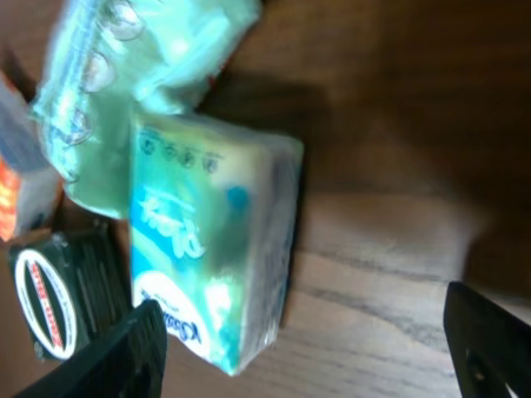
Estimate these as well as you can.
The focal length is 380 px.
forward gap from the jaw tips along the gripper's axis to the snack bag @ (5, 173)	8 cm.
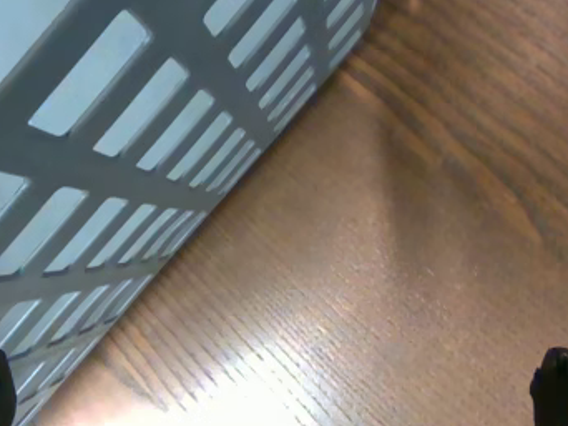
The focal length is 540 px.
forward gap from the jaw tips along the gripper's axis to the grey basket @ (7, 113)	1 cm.
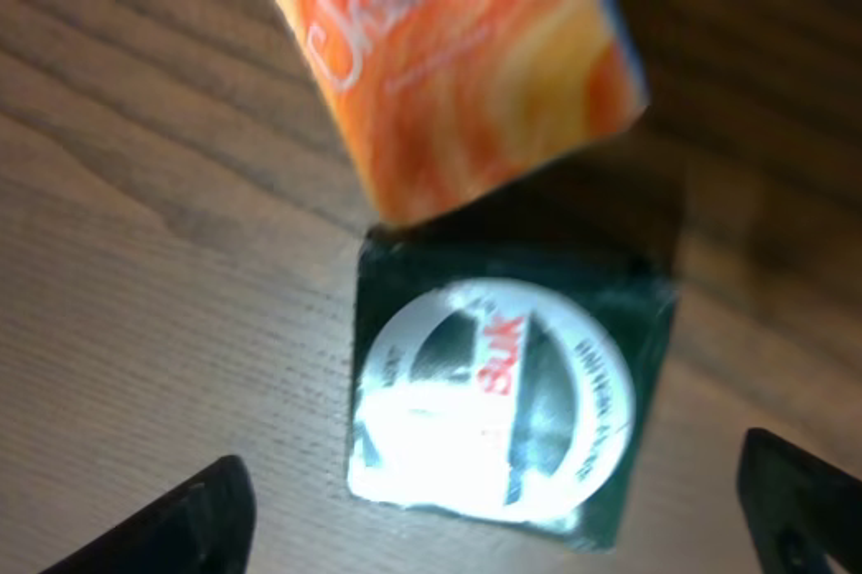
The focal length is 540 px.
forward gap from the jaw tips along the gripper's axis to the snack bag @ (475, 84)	2 cm.
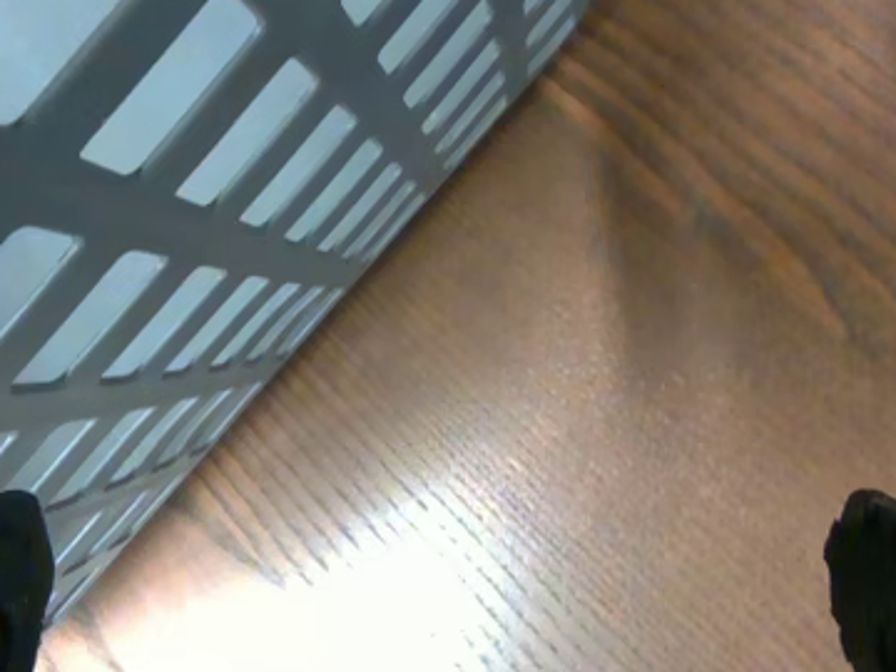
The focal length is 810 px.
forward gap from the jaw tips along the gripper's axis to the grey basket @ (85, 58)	1 cm.
